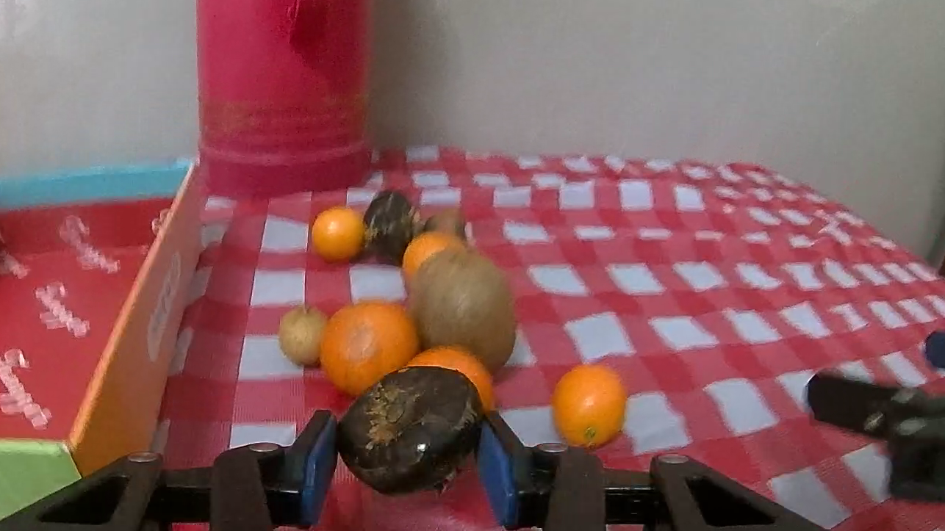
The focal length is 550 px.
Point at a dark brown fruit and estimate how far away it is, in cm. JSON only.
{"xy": [405, 435], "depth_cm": 13.0}
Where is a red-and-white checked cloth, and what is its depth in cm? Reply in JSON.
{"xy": [716, 283], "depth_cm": 33.8}
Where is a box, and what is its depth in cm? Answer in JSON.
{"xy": [1, 323], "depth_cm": 25.0}
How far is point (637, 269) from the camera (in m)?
0.349
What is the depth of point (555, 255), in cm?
36.0
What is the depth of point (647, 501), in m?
0.090
